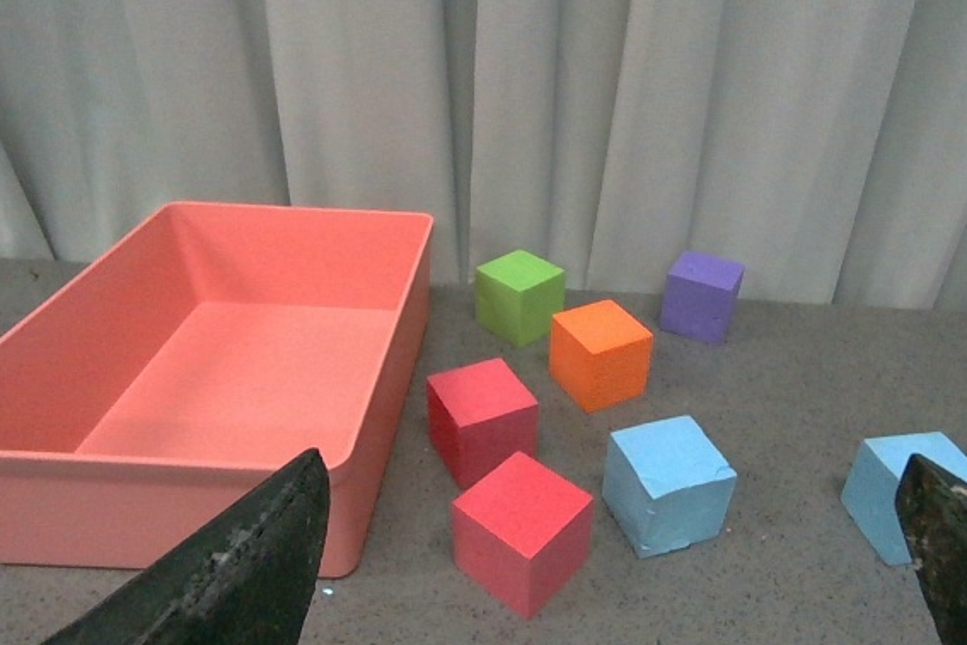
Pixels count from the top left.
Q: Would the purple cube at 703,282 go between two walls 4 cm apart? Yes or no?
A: No
